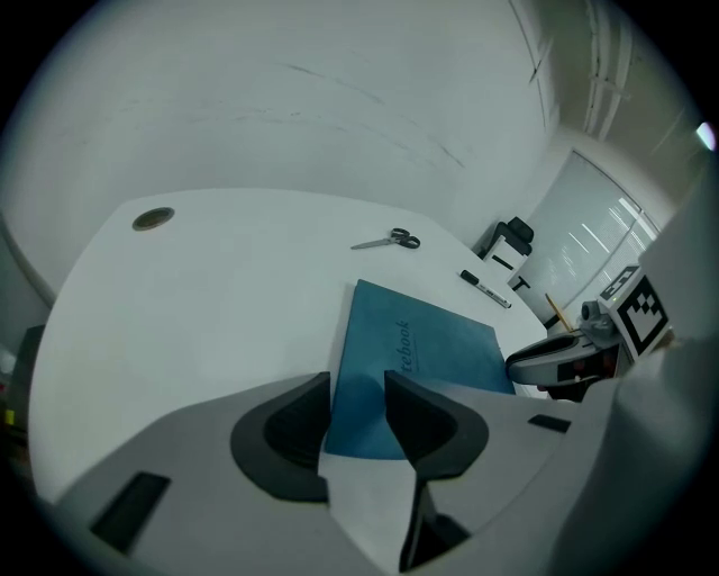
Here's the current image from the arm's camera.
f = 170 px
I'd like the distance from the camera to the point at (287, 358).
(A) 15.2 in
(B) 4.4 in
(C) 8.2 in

(B)

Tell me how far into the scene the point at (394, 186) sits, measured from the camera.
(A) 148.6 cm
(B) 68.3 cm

(B)

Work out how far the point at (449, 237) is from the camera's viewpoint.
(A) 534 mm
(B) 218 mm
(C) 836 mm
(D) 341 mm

(A)

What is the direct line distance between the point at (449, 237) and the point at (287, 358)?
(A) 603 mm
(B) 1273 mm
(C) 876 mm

(A)

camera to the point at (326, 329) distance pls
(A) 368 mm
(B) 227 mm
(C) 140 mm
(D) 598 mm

(C)

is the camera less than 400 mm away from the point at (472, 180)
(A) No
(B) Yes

(A)

